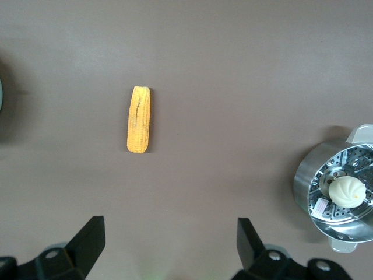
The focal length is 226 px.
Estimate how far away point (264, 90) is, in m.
0.534
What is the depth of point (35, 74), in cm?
53.9
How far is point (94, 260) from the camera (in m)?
0.133
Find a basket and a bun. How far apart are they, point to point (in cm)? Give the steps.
Basket: at (308, 182), depth ≈ 50.2 cm
Bun: at (346, 191), depth ≈ 51.8 cm
Offset in the image plane ≈ 10.1 cm
Depth offset = 51.8 − 50.2 = 1.6 cm
Distance = √(offset in the image plane² + depth offset²) = √(10.1² + 1.6²) = 10.2 cm
